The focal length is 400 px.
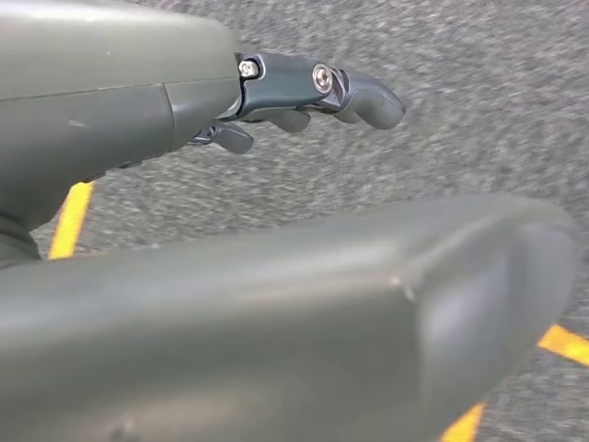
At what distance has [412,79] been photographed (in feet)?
1.421

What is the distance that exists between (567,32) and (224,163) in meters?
0.398

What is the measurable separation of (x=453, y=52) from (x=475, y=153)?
0.368 feet

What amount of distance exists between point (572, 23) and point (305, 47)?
11.01 inches

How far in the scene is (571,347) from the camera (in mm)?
432

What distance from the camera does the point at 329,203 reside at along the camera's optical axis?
46.7 cm

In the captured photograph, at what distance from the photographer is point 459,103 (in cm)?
42.6

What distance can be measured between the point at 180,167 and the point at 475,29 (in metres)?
0.372

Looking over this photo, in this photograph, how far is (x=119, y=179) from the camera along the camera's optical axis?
0.521 m

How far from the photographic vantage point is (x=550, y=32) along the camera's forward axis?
0.401m

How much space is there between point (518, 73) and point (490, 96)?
0.036 m

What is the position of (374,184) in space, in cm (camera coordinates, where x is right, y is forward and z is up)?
(9.2, 45.5, 4.2)

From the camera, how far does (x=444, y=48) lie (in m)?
0.423

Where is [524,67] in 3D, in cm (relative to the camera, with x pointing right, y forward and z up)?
(24.3, 41.0, 16.2)

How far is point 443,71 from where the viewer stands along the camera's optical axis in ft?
1.398

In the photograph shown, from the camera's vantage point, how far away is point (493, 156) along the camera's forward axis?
0.425 meters

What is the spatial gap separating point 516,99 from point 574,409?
352 mm

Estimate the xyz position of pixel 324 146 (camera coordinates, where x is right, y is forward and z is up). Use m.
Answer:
(0.035, 0.462, 0.086)
